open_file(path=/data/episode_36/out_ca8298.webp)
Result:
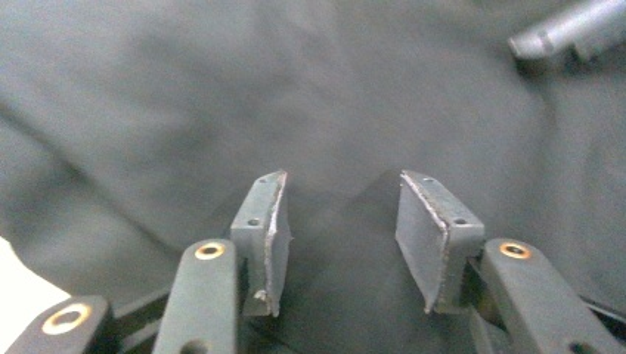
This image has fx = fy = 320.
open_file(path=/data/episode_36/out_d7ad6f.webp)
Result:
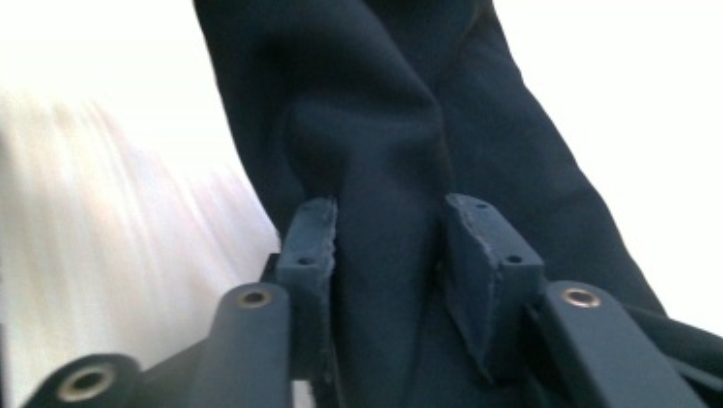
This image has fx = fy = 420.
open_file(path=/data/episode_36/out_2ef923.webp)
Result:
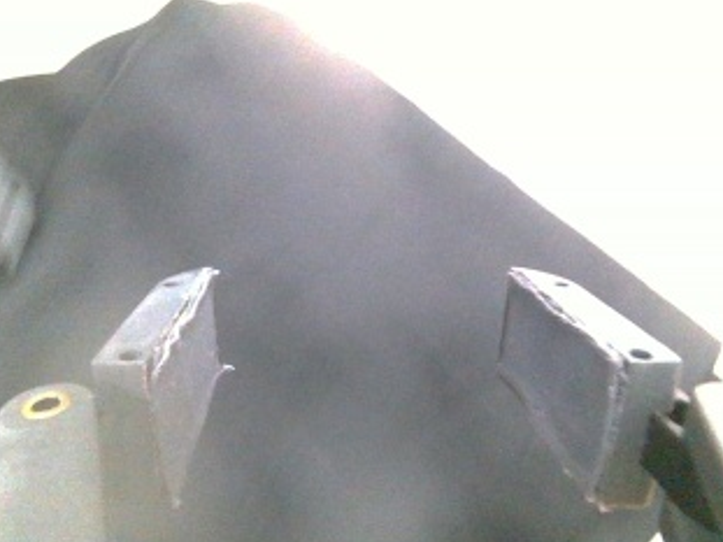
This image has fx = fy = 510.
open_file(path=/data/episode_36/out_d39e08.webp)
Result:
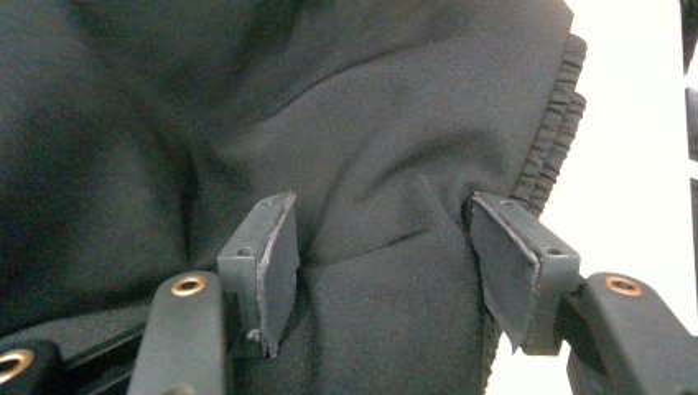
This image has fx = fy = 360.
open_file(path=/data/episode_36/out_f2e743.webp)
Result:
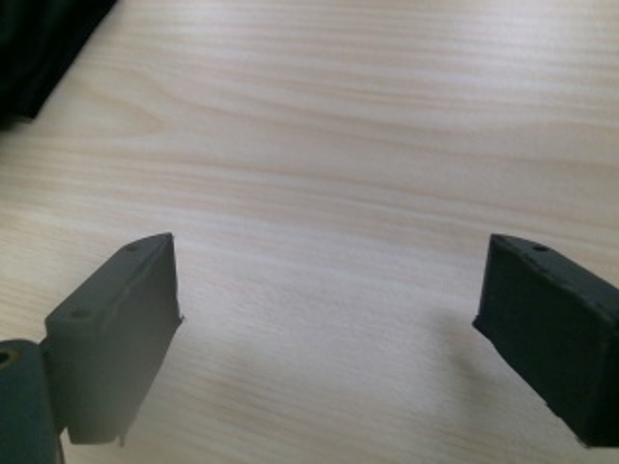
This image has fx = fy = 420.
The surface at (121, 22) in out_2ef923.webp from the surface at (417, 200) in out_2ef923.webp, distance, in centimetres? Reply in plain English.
I'd say 20.7 cm.
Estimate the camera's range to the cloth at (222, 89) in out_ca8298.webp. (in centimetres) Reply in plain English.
I'd say 14.9 cm.
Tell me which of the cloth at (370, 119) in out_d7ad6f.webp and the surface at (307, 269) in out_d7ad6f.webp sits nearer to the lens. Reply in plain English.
The surface at (307, 269) in out_d7ad6f.webp, by the look of it.
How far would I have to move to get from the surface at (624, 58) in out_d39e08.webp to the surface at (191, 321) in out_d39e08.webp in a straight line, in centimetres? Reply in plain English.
Approximately 24.4 cm.
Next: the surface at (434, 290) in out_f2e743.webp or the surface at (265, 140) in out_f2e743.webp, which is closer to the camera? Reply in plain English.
Going with the surface at (434, 290) in out_f2e743.webp.
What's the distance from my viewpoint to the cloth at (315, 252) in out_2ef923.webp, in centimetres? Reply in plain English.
Roughly 18.4 cm.
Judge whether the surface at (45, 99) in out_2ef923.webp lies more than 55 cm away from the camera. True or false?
False
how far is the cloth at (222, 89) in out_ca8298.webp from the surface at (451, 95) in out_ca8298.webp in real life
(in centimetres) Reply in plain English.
It's about 11.1 cm.
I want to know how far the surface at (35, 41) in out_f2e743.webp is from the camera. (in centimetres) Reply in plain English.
Close to 20.8 cm.
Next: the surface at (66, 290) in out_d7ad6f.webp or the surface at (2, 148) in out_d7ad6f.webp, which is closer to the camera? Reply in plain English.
The surface at (66, 290) in out_d7ad6f.webp is closer to the camera.
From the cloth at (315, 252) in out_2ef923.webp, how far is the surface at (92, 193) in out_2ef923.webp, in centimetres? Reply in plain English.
That's roughly 9.7 cm.
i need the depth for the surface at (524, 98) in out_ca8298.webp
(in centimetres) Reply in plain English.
16.1 cm.
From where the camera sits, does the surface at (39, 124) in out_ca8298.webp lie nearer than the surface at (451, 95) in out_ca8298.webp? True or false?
True
